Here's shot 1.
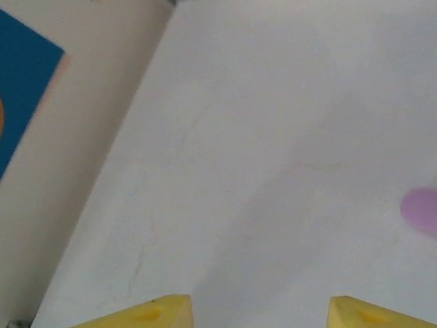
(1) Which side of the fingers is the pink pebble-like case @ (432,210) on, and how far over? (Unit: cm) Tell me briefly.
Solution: My estimate is 16.8 centimeters right.
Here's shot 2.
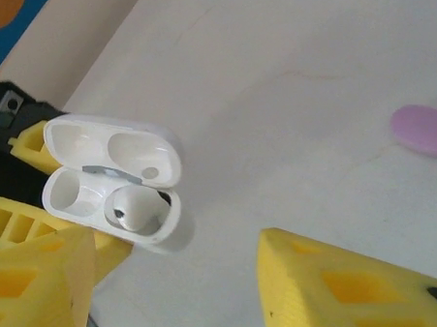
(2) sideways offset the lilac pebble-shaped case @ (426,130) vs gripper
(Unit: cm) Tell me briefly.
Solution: I'd say 23.5 centimeters right.
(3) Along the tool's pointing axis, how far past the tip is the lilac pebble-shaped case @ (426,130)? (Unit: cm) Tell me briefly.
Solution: 23.9 centimeters.
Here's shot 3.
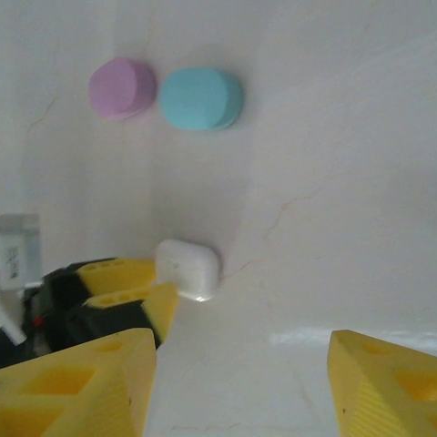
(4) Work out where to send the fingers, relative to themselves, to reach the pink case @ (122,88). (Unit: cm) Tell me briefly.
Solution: About 9.2 centimeters left, 3.9 centimeters up and 21.9 centimeters forward.
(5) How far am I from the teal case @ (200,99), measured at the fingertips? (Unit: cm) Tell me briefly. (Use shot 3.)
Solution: roughly 18.3 centimeters
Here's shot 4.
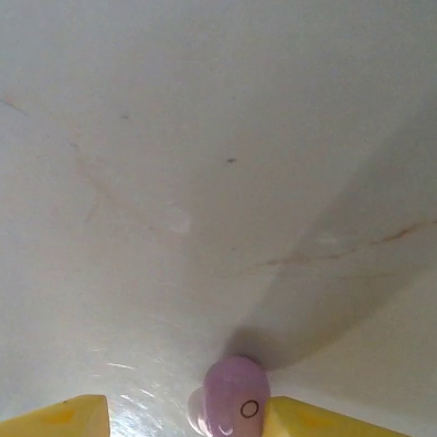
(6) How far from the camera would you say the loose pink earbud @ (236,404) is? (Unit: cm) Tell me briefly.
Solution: 9.5 centimeters from the camera.
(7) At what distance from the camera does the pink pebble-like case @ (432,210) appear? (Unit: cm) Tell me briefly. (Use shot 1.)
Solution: Close to 38.1 centimeters.
